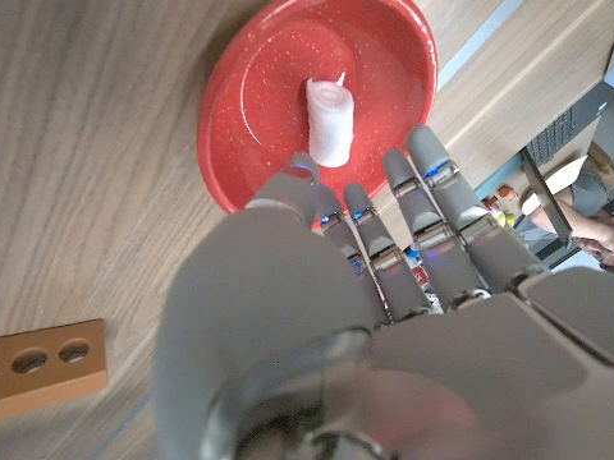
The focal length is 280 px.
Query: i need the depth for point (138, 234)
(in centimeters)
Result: Somewhere near 25.5 cm.
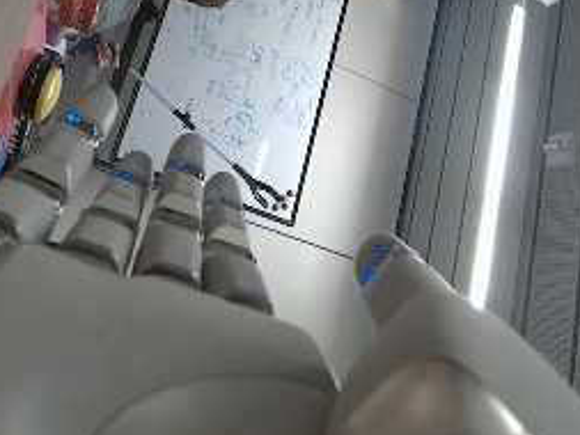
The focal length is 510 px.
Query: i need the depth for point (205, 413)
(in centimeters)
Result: Somewhere near 6.6 cm.
